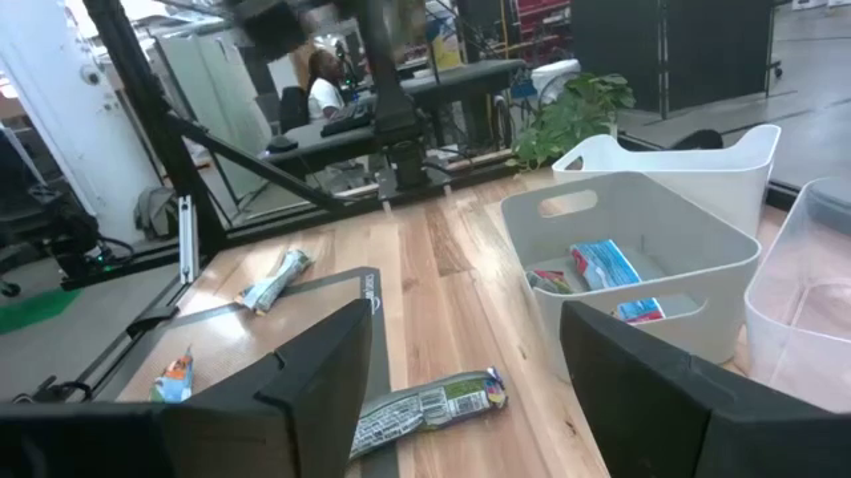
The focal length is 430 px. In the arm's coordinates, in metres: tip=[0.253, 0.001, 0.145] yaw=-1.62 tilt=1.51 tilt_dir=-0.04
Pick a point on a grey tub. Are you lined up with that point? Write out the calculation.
Grey tub: at (584, 211)
Going straight down, the gripper lands: below the image
Offset right in the image ≈ 0.128 m
Offset up in the image ≈ 0.323 m
Image right, in the arm's axes = (cos(yaw), sin(yaw)) = (cos(-1.62), sin(-1.62)) = (-0.049, -0.999)
Image up, in the arm's axes = (-sin(yaw), cos(yaw)) = (0.999, -0.049)
Move = offset right × image right + offset up × image up = 0.128 × (-0.049, -0.999) + 0.323 × (0.999, -0.049) = (0.316, -0.144) m
Goal = tip + move = (0.253, 0.001) + (0.316, -0.144) = (0.569, -0.143) m
Distance to move = √(0.316² + (-0.144)²) = 0.347 m
Lined up (within 0.02 m)? 0.347 ≥ 0.02, so no
